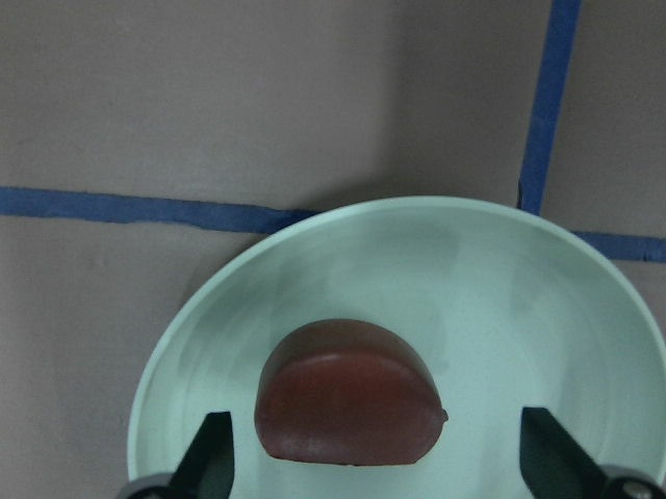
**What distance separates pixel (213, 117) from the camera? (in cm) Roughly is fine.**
Approx. 16 centimetres.

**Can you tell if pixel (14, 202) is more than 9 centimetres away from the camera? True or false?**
True.

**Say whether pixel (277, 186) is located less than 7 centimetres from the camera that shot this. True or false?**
False.

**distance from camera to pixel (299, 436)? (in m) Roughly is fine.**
Approx. 0.15 metres.

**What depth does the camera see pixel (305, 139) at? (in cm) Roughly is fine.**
Approx. 17 centimetres.

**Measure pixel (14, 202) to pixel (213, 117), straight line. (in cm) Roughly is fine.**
Approx. 8 centimetres.

